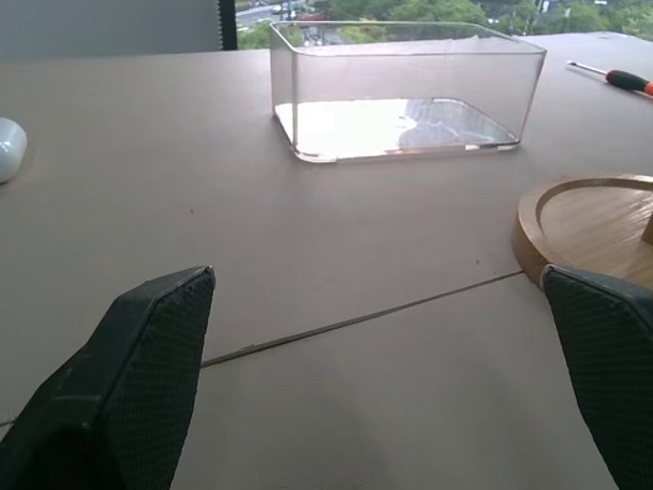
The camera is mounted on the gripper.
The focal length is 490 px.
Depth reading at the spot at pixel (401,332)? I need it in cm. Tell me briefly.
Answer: Maybe 17.0 centimeters.
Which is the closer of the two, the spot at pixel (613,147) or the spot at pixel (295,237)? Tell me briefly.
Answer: The spot at pixel (295,237), it seems.
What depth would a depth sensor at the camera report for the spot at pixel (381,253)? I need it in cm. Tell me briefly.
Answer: Depth: 21.5 centimeters.
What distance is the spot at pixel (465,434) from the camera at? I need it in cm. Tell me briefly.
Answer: Its depth is about 13.2 centimeters.
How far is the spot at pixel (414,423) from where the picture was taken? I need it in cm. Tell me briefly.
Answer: It's roughly 13.6 centimeters from the lens.
